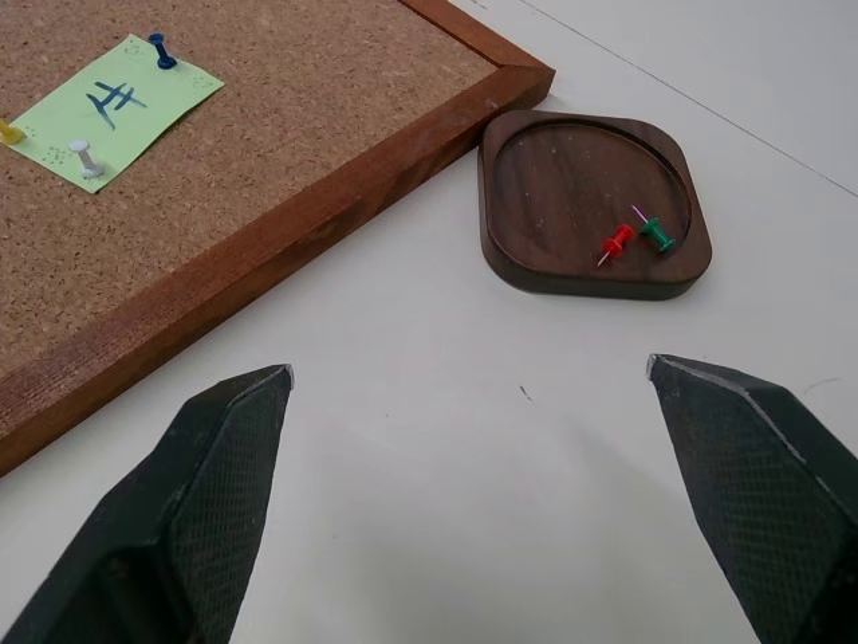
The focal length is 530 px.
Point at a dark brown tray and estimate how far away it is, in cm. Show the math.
Location: (563, 176)
Edges: (478, 198), (702, 213)
Size in pixels = sqrt((702 - 478)^2 + (213 - 198)^2) = 225 px
Real size: about 9.1 cm
Depth = focal length * real size / size in pixels = 530 * 9.1 / 225 = 21.4 cm
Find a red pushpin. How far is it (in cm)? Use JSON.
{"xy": [617, 244], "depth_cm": 19.1}
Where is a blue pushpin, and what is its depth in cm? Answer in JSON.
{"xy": [162, 55], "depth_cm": 21.9}
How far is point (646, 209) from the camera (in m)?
0.211
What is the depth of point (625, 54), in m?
0.284
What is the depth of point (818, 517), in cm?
6.0
